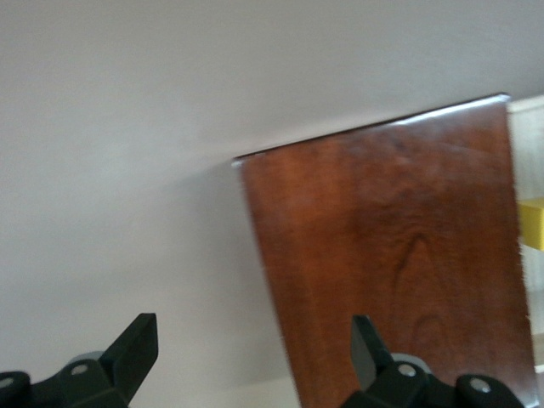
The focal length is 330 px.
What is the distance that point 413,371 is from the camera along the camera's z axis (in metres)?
0.10

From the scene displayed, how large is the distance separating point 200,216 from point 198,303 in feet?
0.52

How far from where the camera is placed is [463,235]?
324 millimetres

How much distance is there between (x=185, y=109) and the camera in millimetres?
513

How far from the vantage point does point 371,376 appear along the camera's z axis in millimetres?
119

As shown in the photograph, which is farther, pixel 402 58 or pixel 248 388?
pixel 248 388

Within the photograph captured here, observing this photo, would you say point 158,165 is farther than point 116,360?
Yes

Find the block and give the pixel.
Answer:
[533,224]

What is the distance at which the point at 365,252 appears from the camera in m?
0.33

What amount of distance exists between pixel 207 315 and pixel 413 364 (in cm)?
51.5

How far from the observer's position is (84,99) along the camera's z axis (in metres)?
0.51

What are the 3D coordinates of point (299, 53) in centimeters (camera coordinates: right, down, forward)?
(3.8, -23.3, 49.5)

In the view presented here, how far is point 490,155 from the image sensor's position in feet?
1.01

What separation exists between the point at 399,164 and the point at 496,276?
156 mm

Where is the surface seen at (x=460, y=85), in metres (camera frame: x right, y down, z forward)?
(0.284, -0.187, 0.499)

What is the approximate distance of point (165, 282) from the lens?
56.9 cm

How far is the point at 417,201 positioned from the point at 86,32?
527mm

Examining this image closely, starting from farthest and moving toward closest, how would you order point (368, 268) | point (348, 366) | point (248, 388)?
point (248, 388) → point (348, 366) → point (368, 268)
